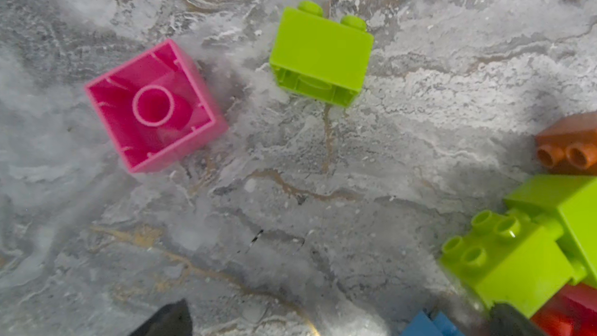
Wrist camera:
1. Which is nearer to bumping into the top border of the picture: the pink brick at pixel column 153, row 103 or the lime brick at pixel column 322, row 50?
the lime brick
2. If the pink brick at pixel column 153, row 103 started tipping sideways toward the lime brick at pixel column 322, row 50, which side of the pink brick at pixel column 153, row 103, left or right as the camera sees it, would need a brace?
right
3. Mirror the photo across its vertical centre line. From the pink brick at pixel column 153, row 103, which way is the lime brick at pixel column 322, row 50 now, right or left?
left
